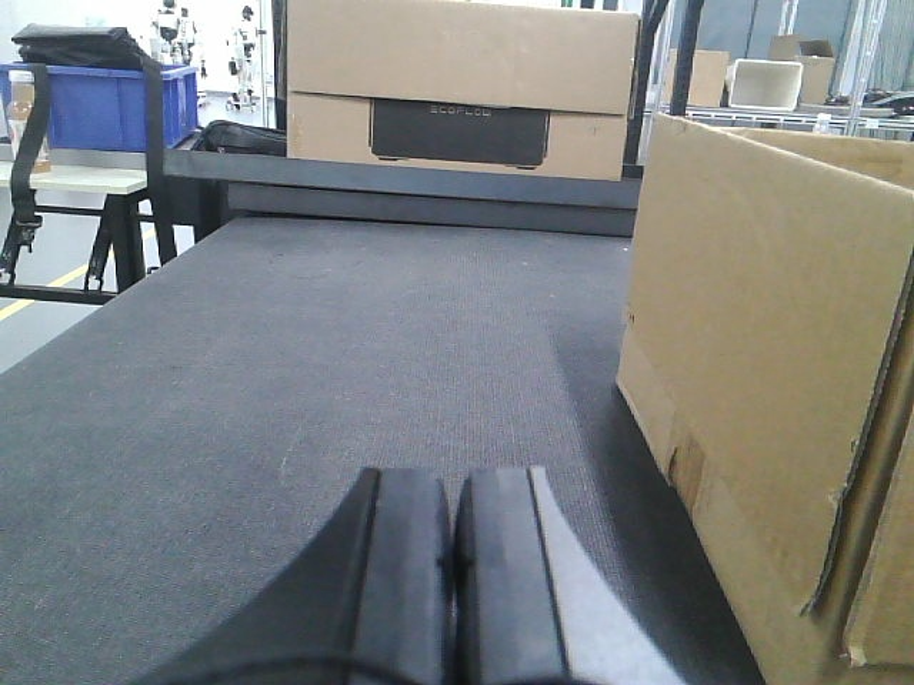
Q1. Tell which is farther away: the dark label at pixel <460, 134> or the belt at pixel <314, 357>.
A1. the dark label

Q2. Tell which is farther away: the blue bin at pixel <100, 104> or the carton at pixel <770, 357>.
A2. the blue bin

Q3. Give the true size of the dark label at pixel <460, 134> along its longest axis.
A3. ~27.5 centimeters

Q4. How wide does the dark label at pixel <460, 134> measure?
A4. ~8.5 centimeters

